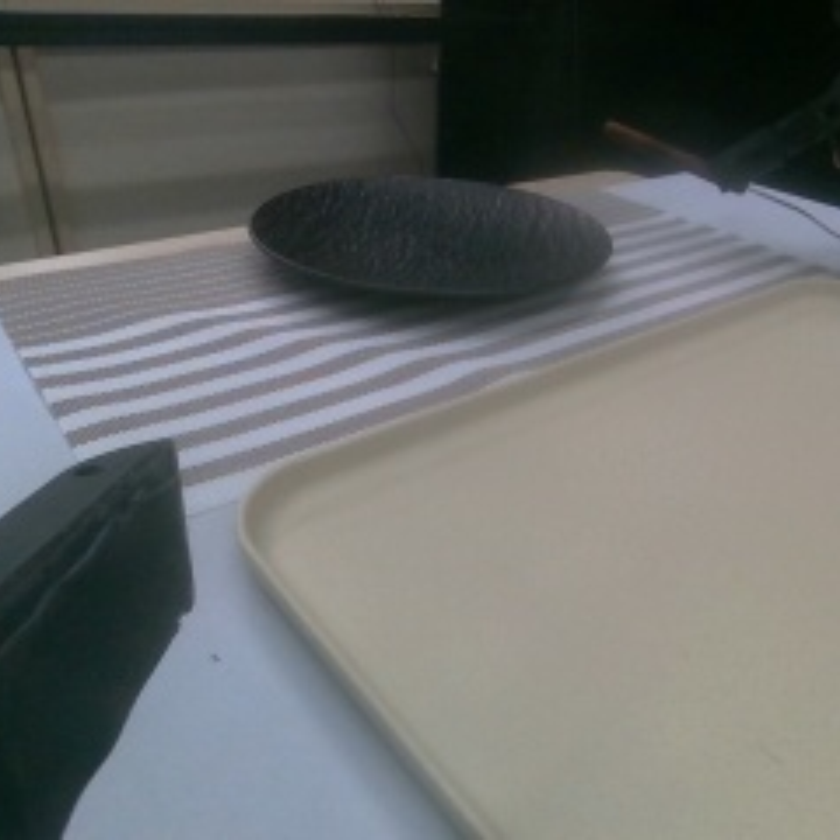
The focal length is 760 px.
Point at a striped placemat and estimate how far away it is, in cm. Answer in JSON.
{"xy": [201, 351], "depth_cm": 34.3}
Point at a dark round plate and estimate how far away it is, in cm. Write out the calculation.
Position in the image: (407, 236)
Opposite edges: (250, 221), (609, 251)
Apparent span = sqrt((609 - 250)^2 + (251 - 221)^2) = 360 px
Actual span: about 20.4 cm
Depth = focal length * actual span / apparent span = 760 * 20.4 / 360 = 43.1 cm
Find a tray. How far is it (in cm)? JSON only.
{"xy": [575, 568], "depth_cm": 23.2}
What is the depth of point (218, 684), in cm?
19.2
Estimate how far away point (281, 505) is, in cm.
24.5
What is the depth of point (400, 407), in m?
0.312
